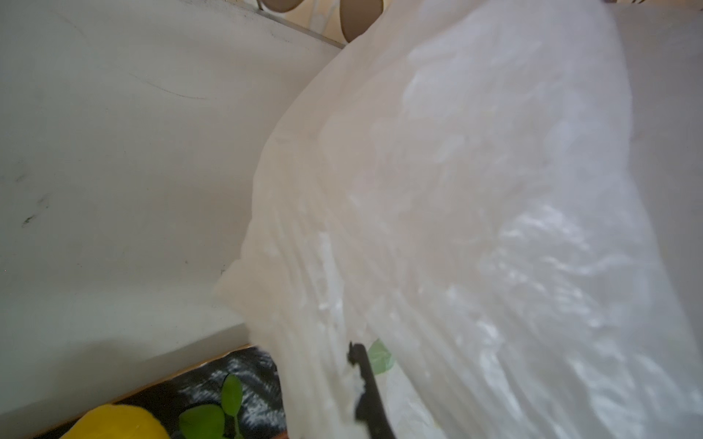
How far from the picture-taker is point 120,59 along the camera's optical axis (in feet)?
0.746

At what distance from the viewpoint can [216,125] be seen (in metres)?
0.250

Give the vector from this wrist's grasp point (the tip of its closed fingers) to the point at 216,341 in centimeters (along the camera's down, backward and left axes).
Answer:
(4.1, -10.3, 10.8)

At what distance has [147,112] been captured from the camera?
225 millimetres

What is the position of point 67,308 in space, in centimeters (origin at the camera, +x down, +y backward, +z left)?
(5.7, -16.5, 19.2)

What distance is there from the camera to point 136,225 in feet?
0.642

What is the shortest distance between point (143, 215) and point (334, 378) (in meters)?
0.212

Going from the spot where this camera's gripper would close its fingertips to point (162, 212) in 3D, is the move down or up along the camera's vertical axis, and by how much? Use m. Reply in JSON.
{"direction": "up", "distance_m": 0.056}

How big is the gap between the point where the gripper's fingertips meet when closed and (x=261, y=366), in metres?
0.130

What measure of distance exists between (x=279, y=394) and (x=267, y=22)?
1.301 ft

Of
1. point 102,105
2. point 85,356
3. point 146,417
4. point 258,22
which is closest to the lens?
point 146,417

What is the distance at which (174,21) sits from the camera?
0.263m

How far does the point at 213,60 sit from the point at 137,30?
67 mm

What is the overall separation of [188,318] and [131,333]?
3.5 centimetres

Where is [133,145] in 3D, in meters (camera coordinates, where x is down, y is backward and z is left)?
(-0.059, -0.211, 0.188)

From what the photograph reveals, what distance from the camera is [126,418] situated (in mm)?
134

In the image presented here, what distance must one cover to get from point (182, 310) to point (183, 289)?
15mm

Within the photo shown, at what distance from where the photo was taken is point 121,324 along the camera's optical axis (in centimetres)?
17.5

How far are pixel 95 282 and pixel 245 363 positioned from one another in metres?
0.119

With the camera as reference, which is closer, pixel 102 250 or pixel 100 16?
pixel 102 250

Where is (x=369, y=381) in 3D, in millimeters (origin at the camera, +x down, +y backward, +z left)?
(45, -73, -5)

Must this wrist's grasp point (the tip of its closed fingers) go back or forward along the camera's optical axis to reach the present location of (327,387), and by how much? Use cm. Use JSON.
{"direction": "back", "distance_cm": 2.3}

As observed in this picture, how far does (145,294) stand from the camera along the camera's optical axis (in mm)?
186

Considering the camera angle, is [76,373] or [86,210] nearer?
[76,373]

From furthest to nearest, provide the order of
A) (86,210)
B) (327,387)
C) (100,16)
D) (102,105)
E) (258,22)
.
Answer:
(258,22), (100,16), (102,105), (86,210), (327,387)

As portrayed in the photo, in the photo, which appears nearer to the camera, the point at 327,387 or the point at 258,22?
the point at 327,387

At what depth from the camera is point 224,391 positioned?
0.579 ft
